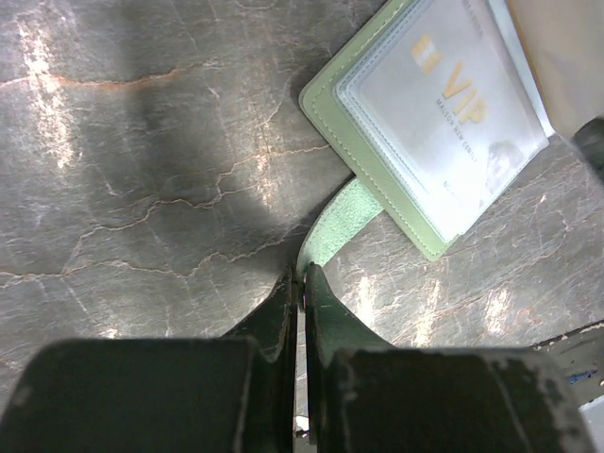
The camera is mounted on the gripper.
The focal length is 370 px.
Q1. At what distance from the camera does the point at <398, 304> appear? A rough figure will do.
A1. about 19 cm

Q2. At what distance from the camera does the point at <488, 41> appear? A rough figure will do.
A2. about 14 cm

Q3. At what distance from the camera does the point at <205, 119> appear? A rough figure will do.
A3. about 12 cm

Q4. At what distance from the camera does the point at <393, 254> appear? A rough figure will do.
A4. about 17 cm

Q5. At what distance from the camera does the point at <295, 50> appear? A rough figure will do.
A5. about 12 cm

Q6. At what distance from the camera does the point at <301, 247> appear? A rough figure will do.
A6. about 15 cm

